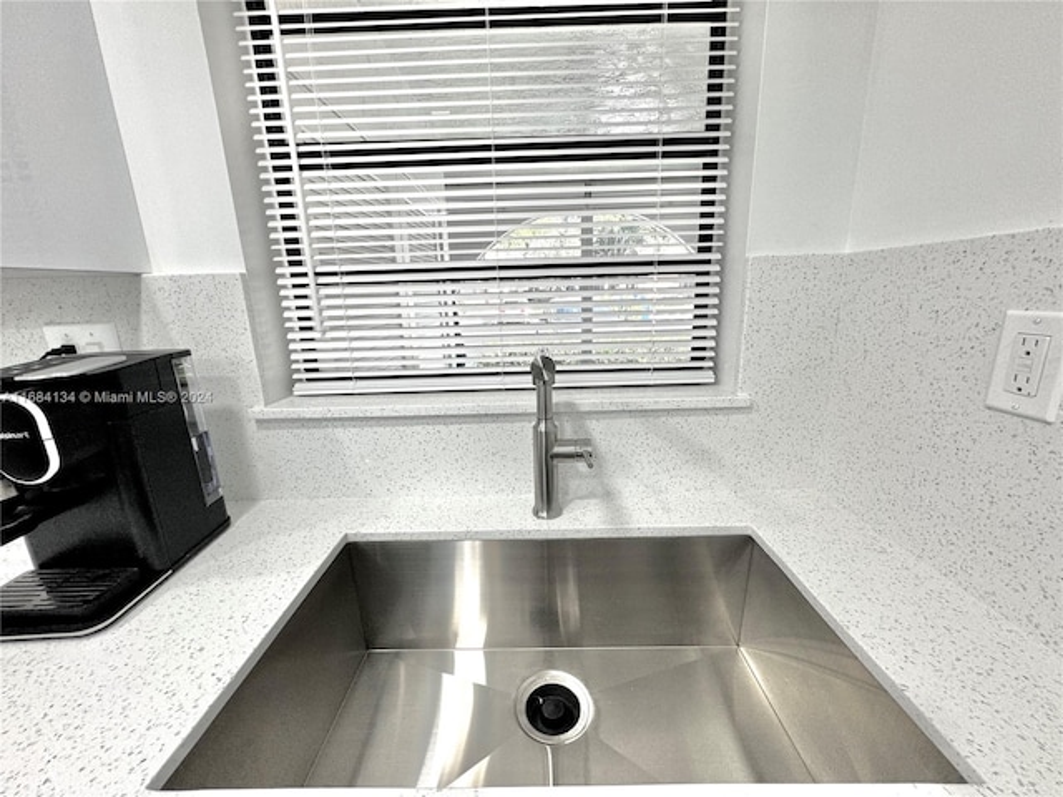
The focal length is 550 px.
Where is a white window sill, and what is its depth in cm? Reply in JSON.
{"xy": [494, 402], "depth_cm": 93.0}
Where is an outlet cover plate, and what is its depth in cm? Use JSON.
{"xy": [83, 337], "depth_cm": 84.2}
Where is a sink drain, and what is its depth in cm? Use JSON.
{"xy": [553, 708], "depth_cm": 76.7}
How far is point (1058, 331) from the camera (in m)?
0.55
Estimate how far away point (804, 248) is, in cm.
86.9
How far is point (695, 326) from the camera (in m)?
0.95
